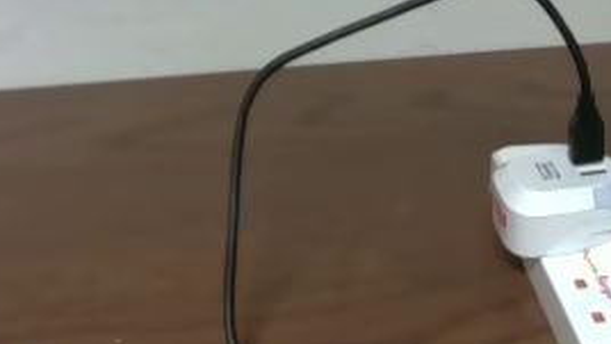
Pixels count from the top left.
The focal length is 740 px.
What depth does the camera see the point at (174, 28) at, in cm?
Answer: 60.1 centimetres
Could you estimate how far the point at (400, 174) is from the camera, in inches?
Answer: 17.9 inches
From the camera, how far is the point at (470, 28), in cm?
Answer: 60.4 centimetres
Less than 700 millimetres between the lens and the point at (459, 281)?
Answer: Yes
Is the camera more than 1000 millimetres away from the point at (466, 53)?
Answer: No
